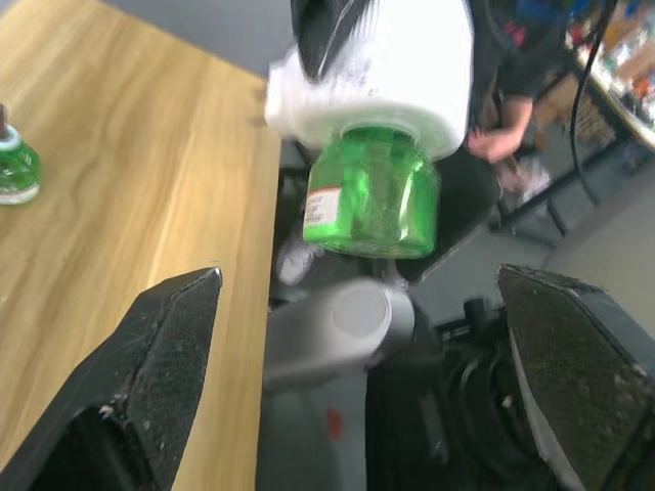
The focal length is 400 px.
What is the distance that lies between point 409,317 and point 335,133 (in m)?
0.313

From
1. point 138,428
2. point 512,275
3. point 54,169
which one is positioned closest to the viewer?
point 138,428

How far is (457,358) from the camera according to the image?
0.388 meters

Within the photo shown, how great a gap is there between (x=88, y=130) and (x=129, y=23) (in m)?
0.182

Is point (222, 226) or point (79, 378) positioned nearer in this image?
point (79, 378)

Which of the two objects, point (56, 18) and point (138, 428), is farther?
point (56, 18)

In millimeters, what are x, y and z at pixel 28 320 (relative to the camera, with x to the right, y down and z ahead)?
(-189, 45, 259)

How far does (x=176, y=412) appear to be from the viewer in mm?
72

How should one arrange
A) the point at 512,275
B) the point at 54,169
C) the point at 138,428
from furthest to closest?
1. the point at 54,169
2. the point at 512,275
3. the point at 138,428

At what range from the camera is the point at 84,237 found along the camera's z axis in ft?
1.002

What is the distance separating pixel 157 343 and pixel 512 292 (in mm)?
78

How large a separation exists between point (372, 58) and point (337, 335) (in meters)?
0.329

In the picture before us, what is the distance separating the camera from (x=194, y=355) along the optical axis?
82 millimetres

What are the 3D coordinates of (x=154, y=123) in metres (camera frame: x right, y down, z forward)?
(-0.166, -0.122, 0.394)

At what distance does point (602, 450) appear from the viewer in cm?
6.5

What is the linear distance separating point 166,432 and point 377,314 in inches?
13.60

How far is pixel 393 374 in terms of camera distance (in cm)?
40.4

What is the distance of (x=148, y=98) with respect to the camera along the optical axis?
41.0 cm

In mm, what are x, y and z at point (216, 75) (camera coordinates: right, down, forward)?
(-130, -208, 485)

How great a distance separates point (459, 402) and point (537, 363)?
0.990 ft

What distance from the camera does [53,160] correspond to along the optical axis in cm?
32.5

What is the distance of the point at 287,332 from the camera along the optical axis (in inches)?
17.27
